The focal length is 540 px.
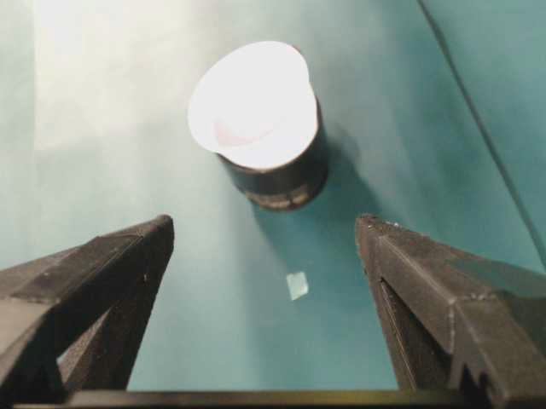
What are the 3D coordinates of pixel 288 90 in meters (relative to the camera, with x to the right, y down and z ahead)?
(0.003, -0.088, 0.339)

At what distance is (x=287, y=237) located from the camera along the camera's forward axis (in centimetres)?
36.7

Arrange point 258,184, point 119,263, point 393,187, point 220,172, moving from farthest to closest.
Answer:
point 220,172 > point 393,187 > point 258,184 > point 119,263

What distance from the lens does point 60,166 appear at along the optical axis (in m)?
0.433

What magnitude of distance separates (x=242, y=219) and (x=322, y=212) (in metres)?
0.057

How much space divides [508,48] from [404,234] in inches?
13.97

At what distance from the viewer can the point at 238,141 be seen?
35.1cm

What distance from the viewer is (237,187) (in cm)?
35.8

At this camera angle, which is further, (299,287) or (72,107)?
(72,107)

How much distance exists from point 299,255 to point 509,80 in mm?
200

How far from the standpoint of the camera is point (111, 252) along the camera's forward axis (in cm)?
9.0

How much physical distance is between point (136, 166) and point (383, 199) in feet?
0.633

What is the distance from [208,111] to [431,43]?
0.631ft

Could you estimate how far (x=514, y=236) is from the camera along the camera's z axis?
33.7 cm

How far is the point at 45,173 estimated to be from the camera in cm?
43.3

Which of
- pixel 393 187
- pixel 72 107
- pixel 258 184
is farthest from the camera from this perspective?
pixel 72 107

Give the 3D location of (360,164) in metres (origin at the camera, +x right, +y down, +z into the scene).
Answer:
(0.054, -0.047, 0.380)

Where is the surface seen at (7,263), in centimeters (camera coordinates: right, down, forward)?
(-21.1, 2.6, 40.5)

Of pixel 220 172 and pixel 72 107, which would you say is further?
pixel 72 107

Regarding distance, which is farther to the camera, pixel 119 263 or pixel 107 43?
pixel 107 43

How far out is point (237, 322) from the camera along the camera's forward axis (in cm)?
34.9

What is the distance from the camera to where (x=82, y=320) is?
76mm

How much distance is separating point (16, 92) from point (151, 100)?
5.40 inches
